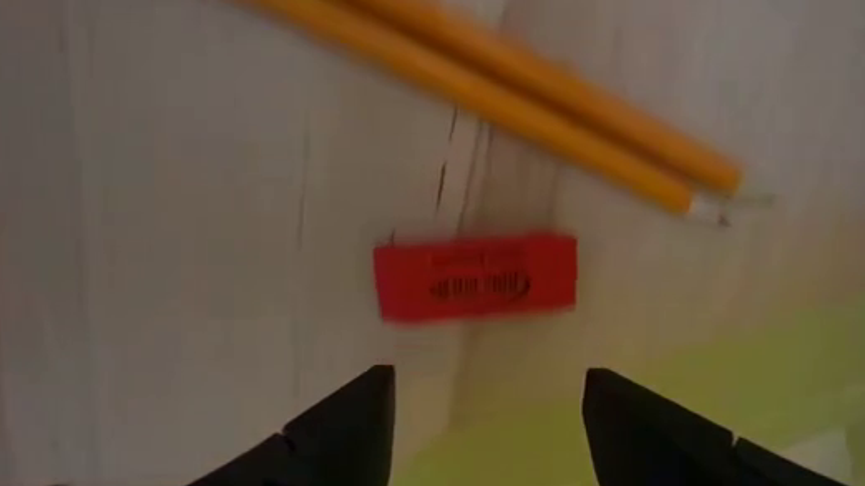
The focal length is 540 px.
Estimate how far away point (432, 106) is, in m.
0.133
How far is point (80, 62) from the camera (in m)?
0.118
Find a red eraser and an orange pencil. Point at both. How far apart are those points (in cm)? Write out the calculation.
Red eraser: pixel (478, 276), depth: about 14.0 cm
Orange pencil: pixel (538, 106), depth: about 13.2 cm
Gap across the image: about 4.3 cm
Depth gap = 14.0 - 13.2 = 0.8 cm
Distance = sqrt(gap across the image^2 + depth gap^2) = sqrt(4.3^2 + 0.8^2) = 4.4 cm
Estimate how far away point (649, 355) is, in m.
0.165
